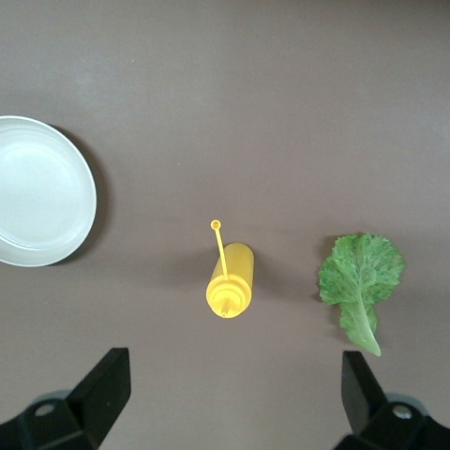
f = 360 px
In a mirrored, selfie-style preview of this shot, which way from the yellow squeeze bottle @ x=230, y=285 is the green lettuce leaf @ x=359, y=276: left or right?
left
Measuring horizontal pixel position from the image's left edge, is the green lettuce leaf @ x=359, y=276 nearer to that edge than the yellow squeeze bottle @ x=230, y=285?
no
